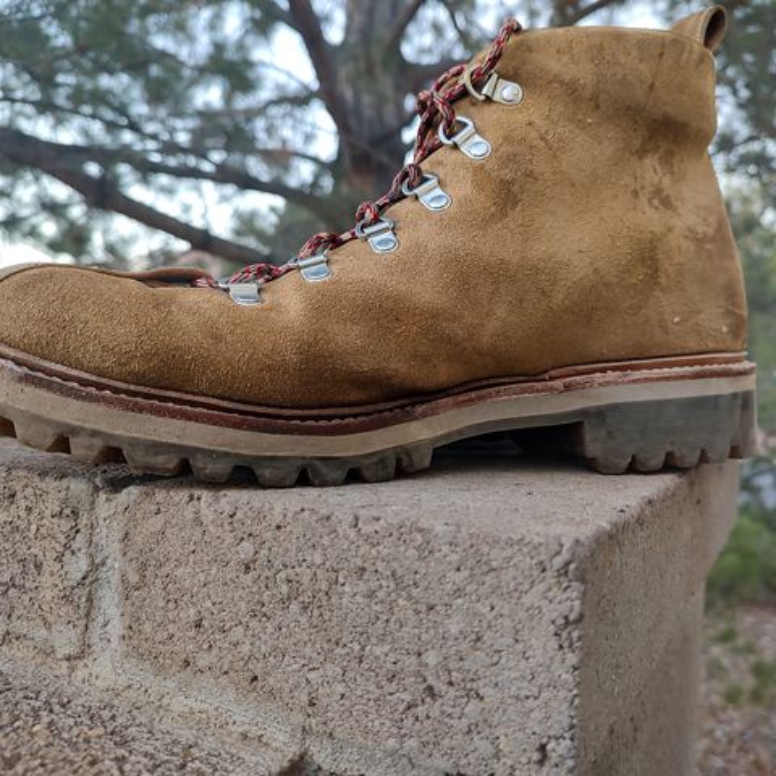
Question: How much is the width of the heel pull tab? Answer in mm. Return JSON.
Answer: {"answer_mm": 22}

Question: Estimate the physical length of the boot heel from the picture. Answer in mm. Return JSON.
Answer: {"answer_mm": 72}

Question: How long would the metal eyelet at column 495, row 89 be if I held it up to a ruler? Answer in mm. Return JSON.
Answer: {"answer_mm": 24}

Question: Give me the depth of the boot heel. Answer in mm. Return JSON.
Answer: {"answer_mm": 537}

